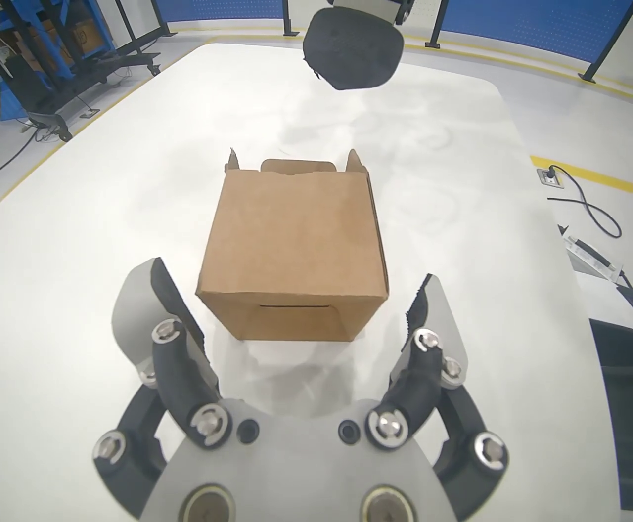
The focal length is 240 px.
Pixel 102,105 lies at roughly 166.1 centimetres from the camera.
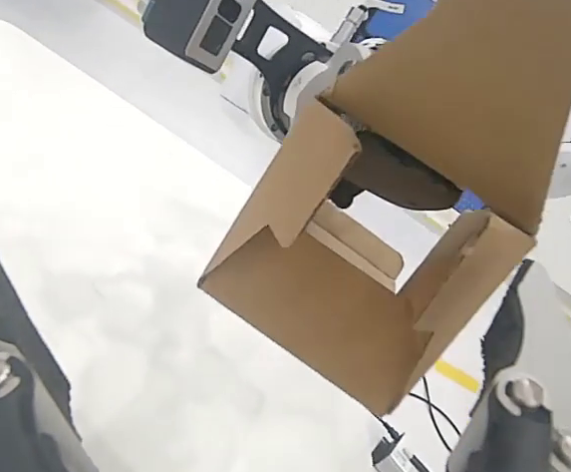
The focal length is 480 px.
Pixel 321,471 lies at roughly 40.9 centimetres from the camera.
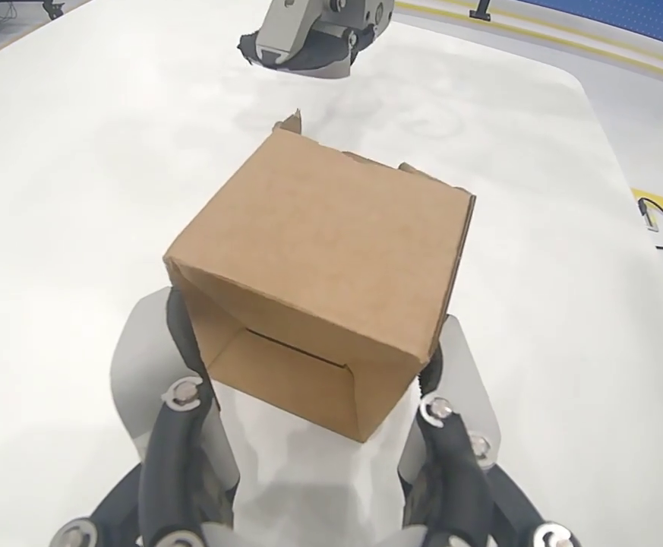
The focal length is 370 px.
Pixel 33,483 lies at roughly 12.3 centimetres from the camera.
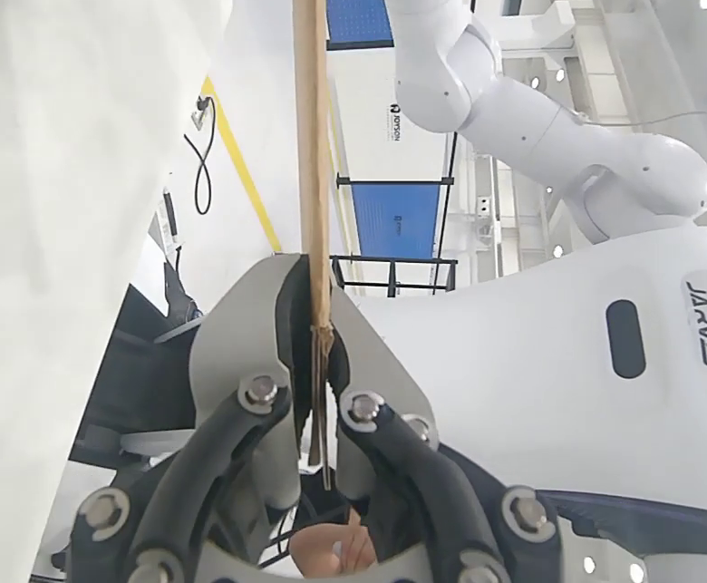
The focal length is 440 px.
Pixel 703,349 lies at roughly 32.8 centimetres from the camera.
